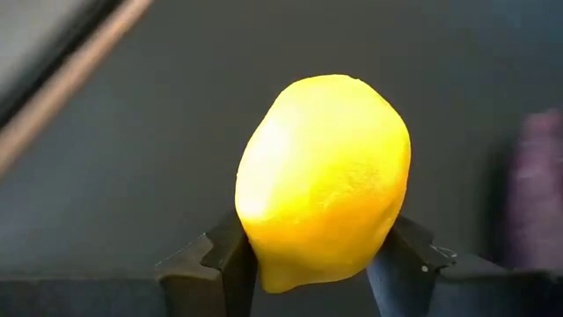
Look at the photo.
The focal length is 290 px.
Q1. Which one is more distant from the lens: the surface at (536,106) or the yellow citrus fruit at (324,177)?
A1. the surface at (536,106)

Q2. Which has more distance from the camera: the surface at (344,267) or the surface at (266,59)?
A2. the surface at (266,59)

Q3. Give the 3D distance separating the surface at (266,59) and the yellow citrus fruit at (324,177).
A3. roughly 19.5 cm

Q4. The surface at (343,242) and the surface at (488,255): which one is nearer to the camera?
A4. the surface at (343,242)

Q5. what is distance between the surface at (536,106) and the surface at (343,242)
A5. roughly 21.3 cm

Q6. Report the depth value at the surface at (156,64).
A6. roughly 25.7 cm

